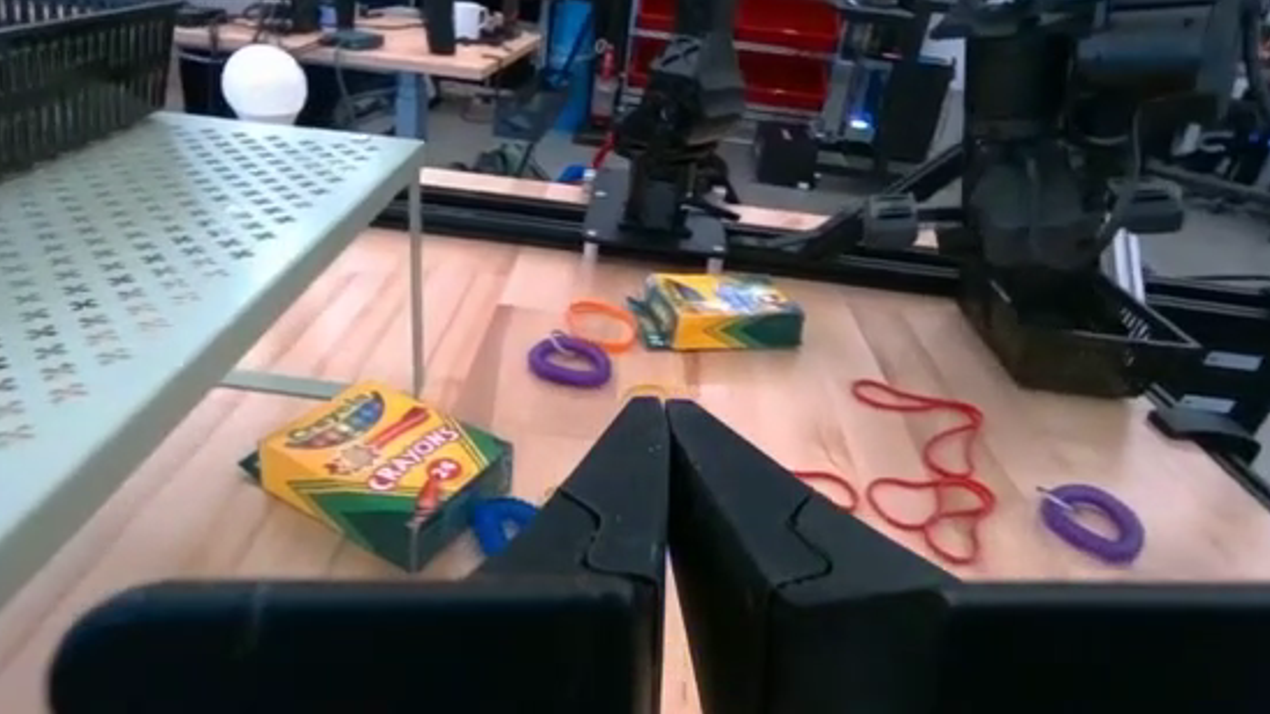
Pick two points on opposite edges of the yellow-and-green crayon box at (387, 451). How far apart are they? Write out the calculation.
True span ≈ 7.4 cm
Edges: (342, 531), (417, 400)
Apparent span = √((417 − 342)² + (531 − 400)²) = 151 px
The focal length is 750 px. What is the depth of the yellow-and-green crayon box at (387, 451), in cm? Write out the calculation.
Distance from the camera = focal length × true span / apparent span = 750 × 7.4 / 151 = 36.8 cm
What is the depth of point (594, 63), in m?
3.604
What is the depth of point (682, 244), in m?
0.639
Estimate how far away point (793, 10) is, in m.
3.586
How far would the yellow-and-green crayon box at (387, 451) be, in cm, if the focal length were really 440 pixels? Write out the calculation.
Distance from the camera = focal length × true span / apparent span = 440 × 7.4 / 151 = 21.6 cm
